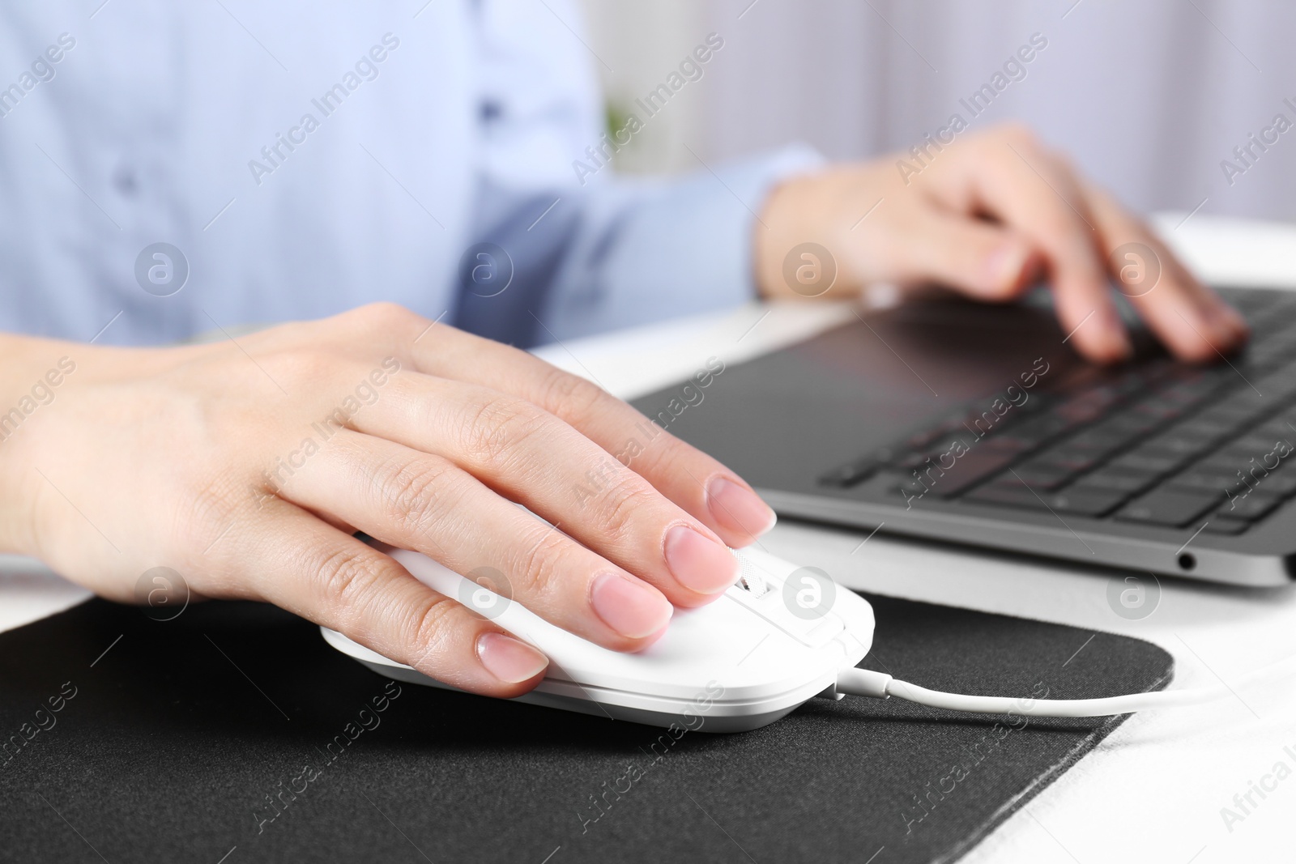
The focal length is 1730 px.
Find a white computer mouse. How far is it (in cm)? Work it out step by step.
Pixel: (691, 658)
Endpoints: (334, 647), (870, 643)
Span in pixels = √((870 − 334)² + (647 − 643)²) = 536 px
Actual span ≈ 9.8 cm
Distance = focal length × actual span ÷ span in pixels = 1730 × 9.8 ÷ 536 = 31.6 cm
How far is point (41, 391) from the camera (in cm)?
39.2
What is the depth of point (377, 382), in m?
0.36
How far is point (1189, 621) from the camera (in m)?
0.35
